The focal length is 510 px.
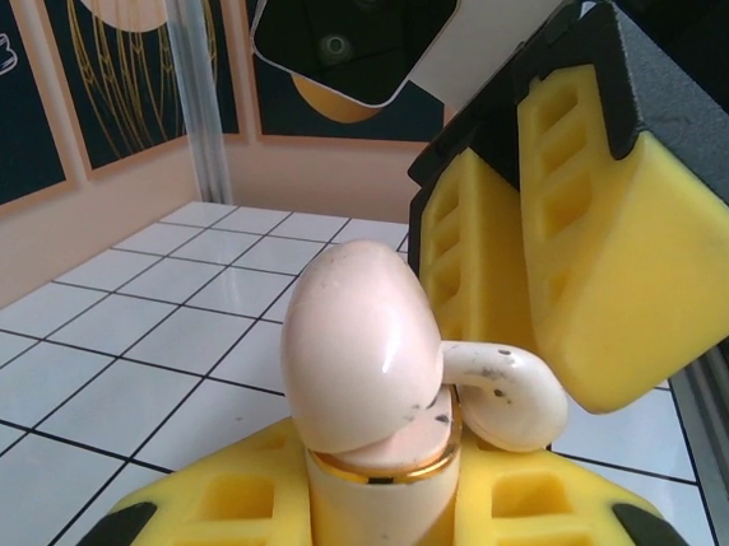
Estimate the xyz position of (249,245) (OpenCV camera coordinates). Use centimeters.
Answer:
(-16.3, -4.0, 71.4)

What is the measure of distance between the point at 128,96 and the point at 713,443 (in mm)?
791

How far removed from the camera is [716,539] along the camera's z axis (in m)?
0.313

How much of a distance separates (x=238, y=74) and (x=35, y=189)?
36.1 centimetres

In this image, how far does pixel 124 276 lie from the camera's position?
639 mm

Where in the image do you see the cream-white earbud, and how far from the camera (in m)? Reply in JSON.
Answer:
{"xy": [504, 397], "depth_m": 0.069}

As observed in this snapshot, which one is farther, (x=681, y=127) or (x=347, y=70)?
(x=347, y=70)

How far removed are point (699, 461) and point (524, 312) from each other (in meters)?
0.361

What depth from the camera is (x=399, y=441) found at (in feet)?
0.211

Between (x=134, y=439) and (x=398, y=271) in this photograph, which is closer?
(x=398, y=271)

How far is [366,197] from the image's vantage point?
83.1cm

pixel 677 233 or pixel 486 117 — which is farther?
pixel 486 117

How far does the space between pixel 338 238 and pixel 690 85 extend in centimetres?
64.4

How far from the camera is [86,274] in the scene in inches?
25.54

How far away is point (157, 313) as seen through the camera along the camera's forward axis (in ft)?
1.840

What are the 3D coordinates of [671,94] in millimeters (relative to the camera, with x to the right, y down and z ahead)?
(50, -29, 80)

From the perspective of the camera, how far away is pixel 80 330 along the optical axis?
1.762ft

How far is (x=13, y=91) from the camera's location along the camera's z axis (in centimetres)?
56.0
